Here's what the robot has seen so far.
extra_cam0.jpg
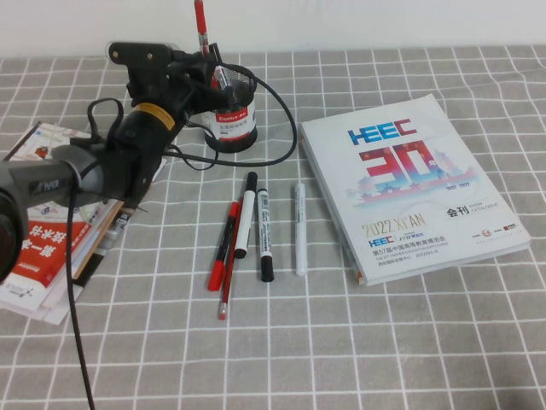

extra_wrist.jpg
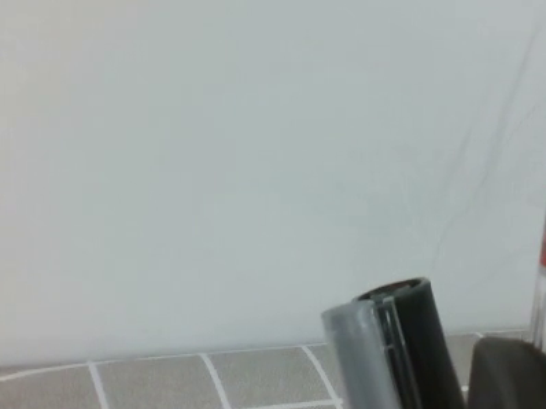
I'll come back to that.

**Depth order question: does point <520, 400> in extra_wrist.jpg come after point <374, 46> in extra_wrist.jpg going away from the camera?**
No.

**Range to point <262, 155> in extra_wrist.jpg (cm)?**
34.2 cm.

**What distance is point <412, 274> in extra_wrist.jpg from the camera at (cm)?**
40.2 cm.

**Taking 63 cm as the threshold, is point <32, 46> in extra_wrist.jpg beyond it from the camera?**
No.

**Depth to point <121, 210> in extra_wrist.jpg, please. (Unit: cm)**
33.2 cm.

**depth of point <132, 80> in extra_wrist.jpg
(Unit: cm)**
30.8 cm.

